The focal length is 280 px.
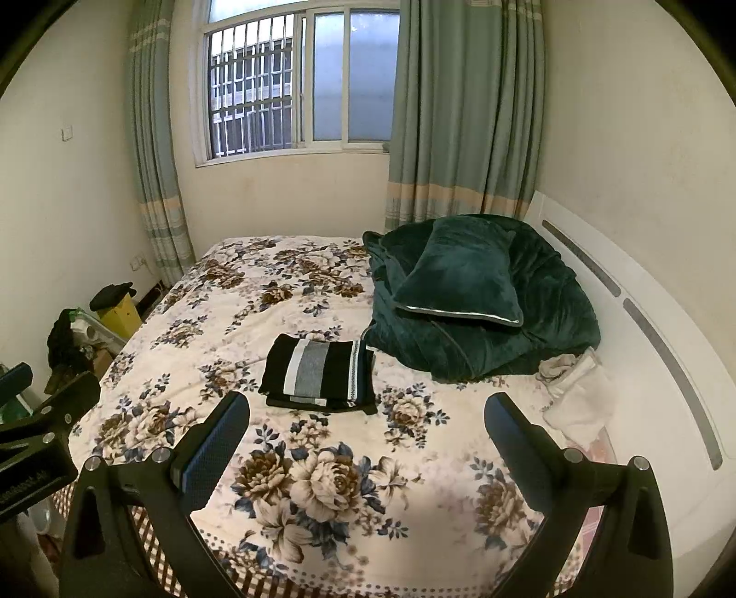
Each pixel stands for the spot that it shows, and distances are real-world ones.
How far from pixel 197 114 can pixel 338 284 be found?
5.434ft

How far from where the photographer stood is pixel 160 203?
5.071 feet

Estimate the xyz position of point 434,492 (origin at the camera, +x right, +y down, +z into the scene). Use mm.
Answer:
(160, 444, 566)

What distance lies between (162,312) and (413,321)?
3.676 ft

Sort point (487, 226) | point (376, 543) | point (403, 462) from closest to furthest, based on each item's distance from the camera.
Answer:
point (376, 543) < point (403, 462) < point (487, 226)

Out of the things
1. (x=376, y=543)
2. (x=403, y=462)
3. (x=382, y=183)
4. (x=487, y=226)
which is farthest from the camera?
(x=382, y=183)

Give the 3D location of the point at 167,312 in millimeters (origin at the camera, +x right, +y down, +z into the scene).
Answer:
(-921, 17, 1062)

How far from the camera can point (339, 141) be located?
1.552m

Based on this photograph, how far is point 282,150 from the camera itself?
60.86 inches

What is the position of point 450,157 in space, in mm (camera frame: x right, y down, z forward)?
(459, -844, 1367)

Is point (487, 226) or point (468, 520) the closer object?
point (468, 520)

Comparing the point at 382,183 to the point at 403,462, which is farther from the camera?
the point at 382,183

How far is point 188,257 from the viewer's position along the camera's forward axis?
1.899m

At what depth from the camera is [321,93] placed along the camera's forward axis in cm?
137.6

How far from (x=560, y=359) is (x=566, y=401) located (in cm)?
16.5

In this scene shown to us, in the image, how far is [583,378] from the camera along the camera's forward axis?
0.651 m

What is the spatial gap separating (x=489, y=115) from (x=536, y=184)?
505 mm

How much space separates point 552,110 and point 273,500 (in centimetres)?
214.2

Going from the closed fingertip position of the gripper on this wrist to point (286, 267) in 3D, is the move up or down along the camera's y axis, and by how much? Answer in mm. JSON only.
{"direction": "up", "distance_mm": 236}

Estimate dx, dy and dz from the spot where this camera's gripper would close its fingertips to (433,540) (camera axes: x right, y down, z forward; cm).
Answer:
(14.4, 47.9, 33.3)

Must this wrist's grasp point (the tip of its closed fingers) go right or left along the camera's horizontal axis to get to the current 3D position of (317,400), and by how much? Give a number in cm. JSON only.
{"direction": "left", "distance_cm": 13.2}

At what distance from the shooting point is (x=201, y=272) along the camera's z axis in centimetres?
133.3

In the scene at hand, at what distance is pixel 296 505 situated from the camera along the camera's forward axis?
518mm

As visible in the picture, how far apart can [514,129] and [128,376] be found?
7.169ft

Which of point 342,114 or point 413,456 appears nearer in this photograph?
point 413,456

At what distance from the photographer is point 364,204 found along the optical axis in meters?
1.664

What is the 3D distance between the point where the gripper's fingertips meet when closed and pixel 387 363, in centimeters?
77.8
